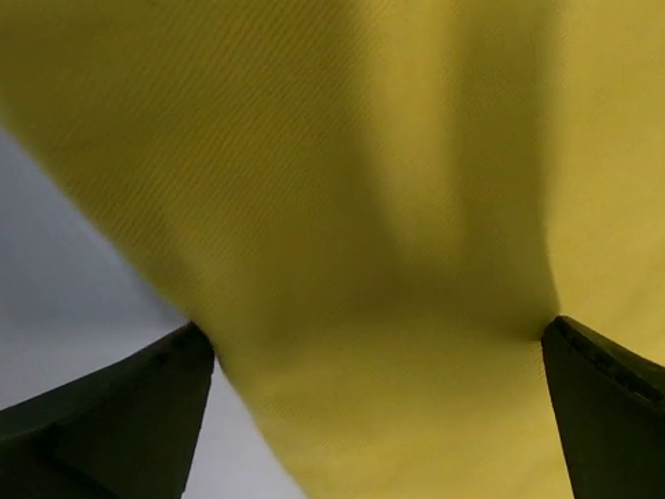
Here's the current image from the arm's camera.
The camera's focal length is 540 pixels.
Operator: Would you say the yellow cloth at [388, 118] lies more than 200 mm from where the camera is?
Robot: No.
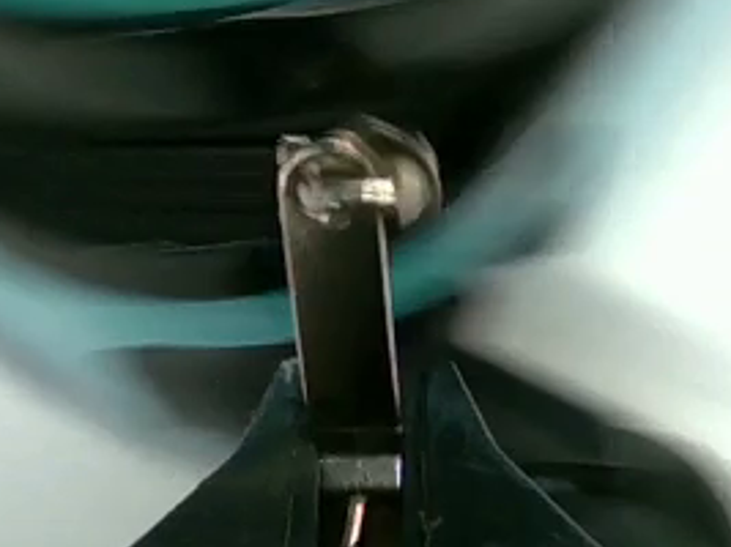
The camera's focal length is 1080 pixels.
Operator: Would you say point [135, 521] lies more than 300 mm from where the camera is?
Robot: No.
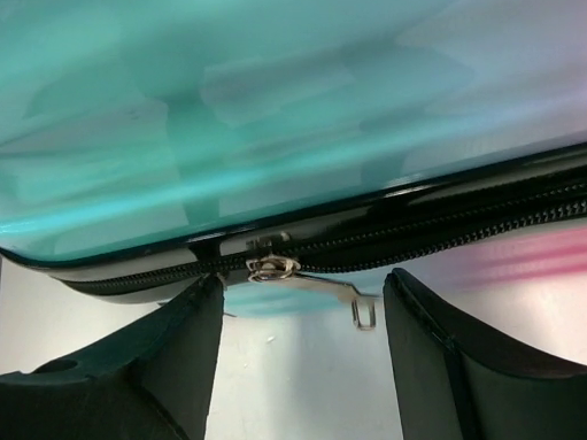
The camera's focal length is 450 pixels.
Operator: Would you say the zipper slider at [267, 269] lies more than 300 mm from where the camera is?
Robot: No.
